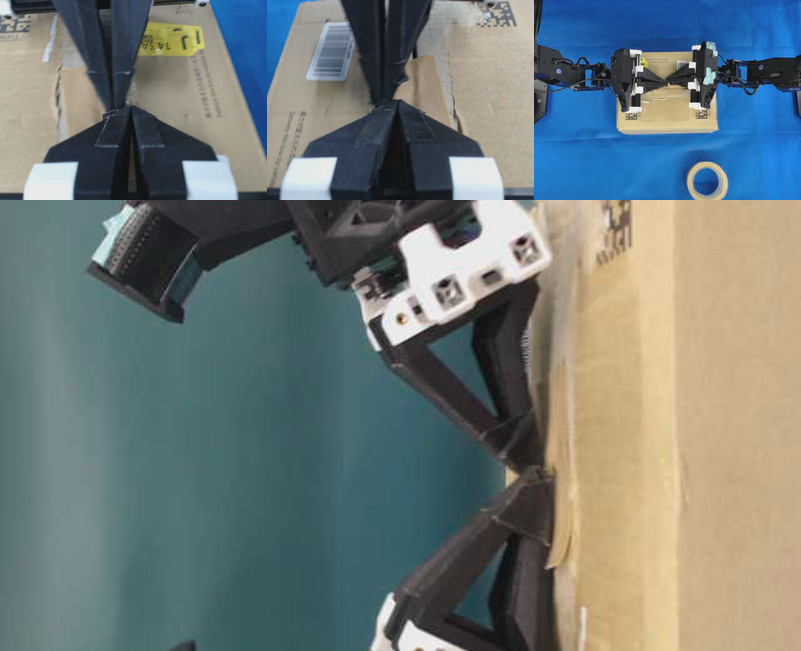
Operator: Need depth of the yellow sticker near 173,39 from the camera.
A: 11.3 centimetres B: 20.9 centimetres
Robot: B
Operator: Say how far the yellow sticker near 173,39 is from the spot at 229,91.
A: 10.7 centimetres B: 19.6 centimetres C: 5.8 centimetres
Robot: C
Operator: Can you tell how far the spot at 238,169 is from the camera?
A: 16.3 centimetres B: 7.8 centimetres C: 11.3 centimetres D: 23.5 centimetres
Robot: A
Operator: Can you estimate how far the spot at 238,169 is from the spot at 23,65?
A: 16.0 centimetres B: 8.8 centimetres C: 29.0 centimetres D: 4.9 centimetres
Robot: A
